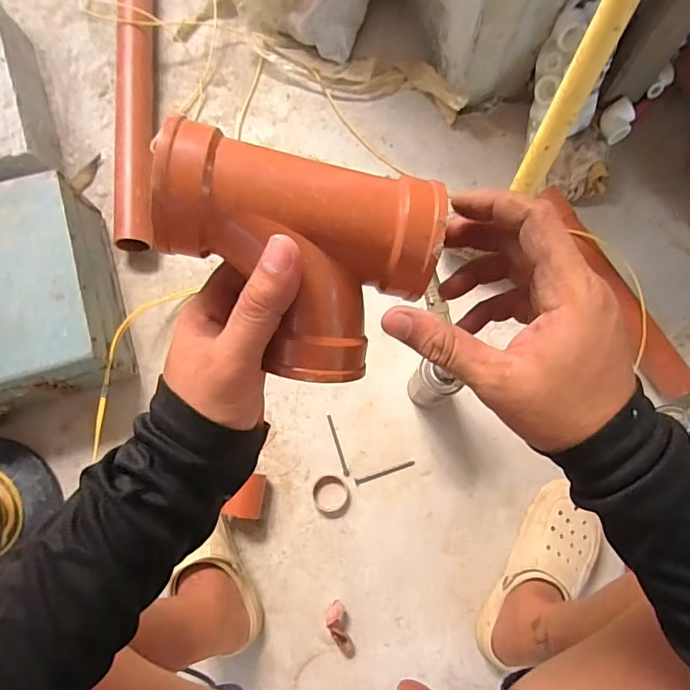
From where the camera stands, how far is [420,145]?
88.1 cm

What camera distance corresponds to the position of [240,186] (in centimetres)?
21.7

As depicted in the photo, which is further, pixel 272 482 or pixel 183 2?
pixel 183 2

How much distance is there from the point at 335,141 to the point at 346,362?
734 mm

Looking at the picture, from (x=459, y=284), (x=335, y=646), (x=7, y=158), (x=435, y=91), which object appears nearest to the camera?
(x=459, y=284)

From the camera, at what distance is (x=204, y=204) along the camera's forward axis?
21.8 centimetres

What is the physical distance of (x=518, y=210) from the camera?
0.743 feet

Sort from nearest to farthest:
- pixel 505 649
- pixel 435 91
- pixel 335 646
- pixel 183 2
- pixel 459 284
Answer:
pixel 459 284, pixel 505 649, pixel 335 646, pixel 435 91, pixel 183 2

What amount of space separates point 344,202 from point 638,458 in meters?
0.182

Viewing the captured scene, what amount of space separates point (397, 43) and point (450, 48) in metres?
0.137

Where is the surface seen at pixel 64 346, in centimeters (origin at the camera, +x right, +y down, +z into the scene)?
(-38.1, 0.5, 68.0)

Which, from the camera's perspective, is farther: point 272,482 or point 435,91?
point 435,91

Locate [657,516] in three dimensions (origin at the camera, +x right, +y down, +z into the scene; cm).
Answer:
(14.7, 8.1, 20.6)

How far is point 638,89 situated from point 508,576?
33.79 inches

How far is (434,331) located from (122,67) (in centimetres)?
89.5

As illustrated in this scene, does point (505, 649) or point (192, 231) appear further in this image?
point (505, 649)

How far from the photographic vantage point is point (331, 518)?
730 millimetres

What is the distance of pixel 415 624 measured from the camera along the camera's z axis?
68.5cm

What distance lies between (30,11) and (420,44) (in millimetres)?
714

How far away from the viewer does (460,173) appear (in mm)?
865

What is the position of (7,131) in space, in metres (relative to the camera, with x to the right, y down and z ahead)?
(-0.505, -0.318, 0.777)

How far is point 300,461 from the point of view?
755 millimetres

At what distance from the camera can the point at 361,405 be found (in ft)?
2.532
